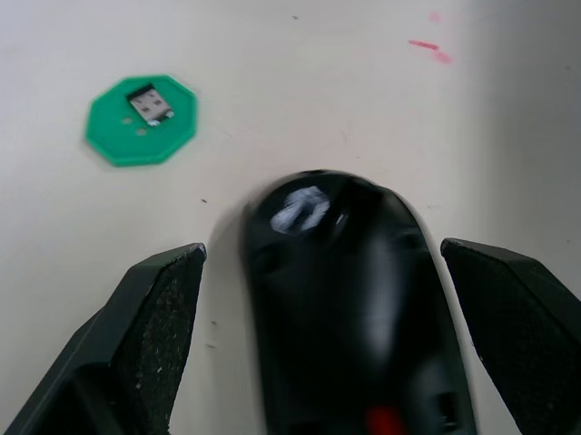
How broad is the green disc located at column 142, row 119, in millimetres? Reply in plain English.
The real-world width of the green disc located at column 142, row 119 is close to 50 millimetres.

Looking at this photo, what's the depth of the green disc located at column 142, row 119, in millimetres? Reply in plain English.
In this image, the depth of the green disc located at column 142, row 119 is roughly 162 millimetres.

